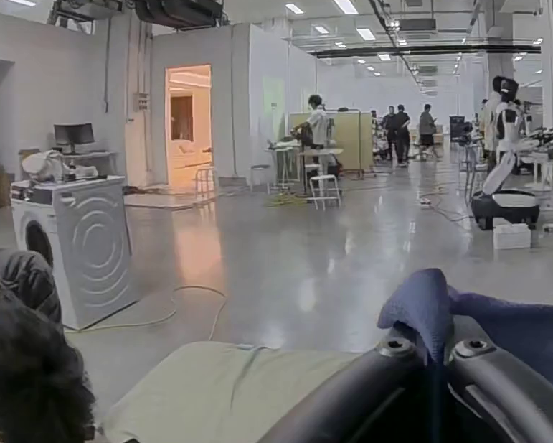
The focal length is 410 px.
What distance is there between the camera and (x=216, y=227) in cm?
495.8

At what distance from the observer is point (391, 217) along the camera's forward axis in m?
4.824

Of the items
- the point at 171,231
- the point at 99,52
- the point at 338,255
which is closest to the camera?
the point at 338,255

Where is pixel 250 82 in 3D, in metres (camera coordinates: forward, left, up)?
(6.886, 0.528, 2.339)

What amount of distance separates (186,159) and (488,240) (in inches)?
224.86

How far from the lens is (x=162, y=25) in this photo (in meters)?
6.843

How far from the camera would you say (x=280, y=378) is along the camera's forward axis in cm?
108.2

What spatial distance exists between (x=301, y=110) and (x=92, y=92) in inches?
160.81

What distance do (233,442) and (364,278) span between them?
2369 mm

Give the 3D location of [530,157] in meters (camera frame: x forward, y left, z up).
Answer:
(3.427, -2.468, 0.582)

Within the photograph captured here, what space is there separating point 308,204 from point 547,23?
14.885 feet

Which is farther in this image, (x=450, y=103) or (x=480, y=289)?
(x=450, y=103)

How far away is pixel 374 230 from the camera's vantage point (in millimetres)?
4390

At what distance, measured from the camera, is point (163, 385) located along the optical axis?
109.0 centimetres

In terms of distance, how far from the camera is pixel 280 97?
7.513 meters

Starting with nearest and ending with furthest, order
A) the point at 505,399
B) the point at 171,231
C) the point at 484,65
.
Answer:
the point at 505,399 < the point at 171,231 < the point at 484,65

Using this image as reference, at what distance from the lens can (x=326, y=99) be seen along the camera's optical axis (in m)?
7.293

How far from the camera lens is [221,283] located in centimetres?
324.8

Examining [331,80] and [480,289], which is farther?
[331,80]

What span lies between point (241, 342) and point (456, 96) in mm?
6024

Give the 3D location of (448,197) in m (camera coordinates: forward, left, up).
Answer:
(5.144, -2.289, 0.286)

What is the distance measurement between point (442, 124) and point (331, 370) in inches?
254.14

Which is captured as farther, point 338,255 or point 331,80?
point 331,80
